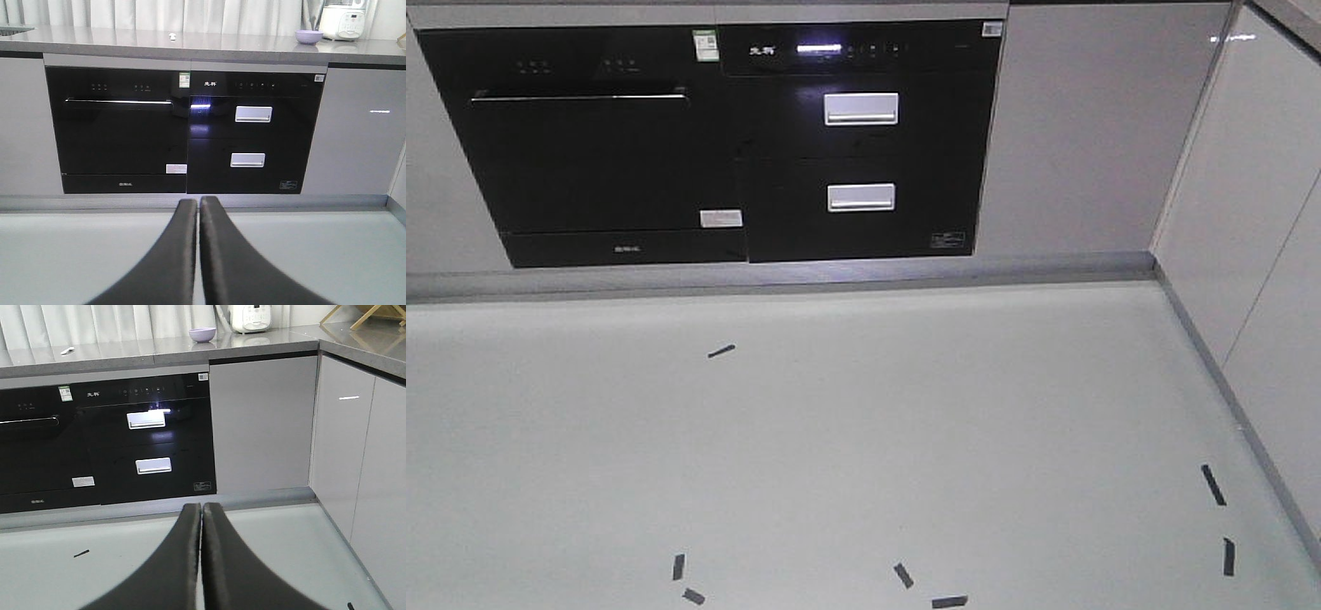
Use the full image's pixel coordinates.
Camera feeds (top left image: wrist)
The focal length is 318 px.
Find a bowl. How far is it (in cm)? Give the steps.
Pixel: (308, 37)
Opposite edges: (296, 37), (321, 37)
Size in the image = 321 − 296 = 25 px
True size ≈ 11.7 cm
Distance from the camera = focal length × true size ÷ size in the image = 318 × 11.7 ÷ 25 = 148.8 cm
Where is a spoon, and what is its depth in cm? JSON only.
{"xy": [170, 36], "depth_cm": 156.4}
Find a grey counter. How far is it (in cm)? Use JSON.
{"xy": [114, 48], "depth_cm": 126.4}
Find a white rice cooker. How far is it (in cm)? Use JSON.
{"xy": [342, 23], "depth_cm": 168.9}
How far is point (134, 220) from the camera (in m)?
1.562
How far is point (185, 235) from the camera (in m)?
0.090
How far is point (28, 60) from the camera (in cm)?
126.2
